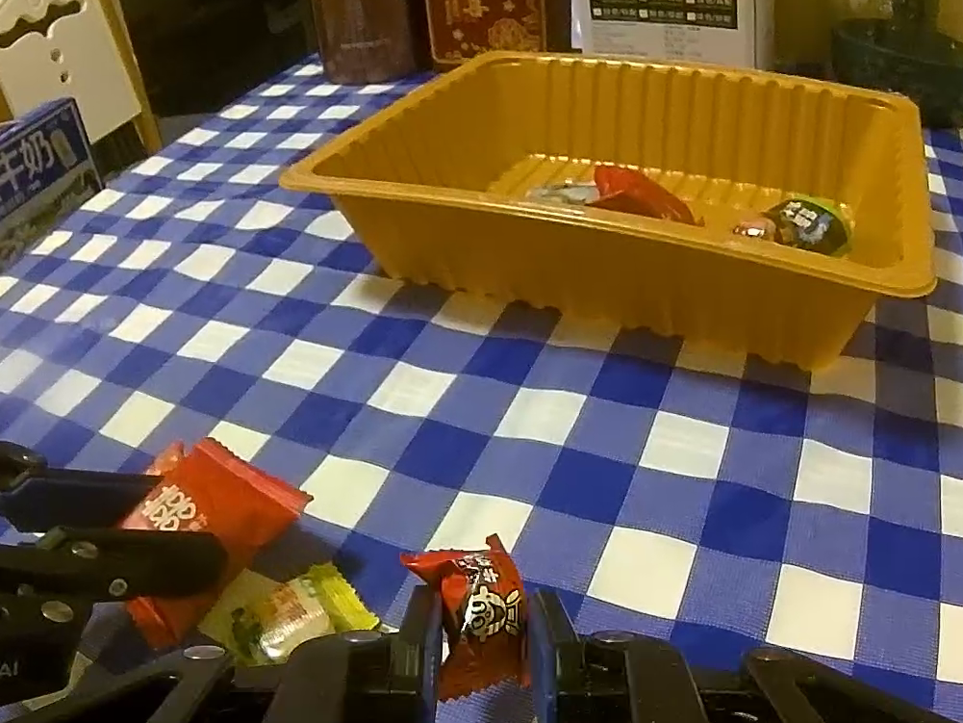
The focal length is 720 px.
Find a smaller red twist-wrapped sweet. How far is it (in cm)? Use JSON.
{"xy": [486, 609], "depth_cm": 13.5}
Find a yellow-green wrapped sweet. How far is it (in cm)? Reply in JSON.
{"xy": [293, 609], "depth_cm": 20.7}
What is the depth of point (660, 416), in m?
0.261
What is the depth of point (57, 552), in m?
0.144
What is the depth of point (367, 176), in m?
0.344
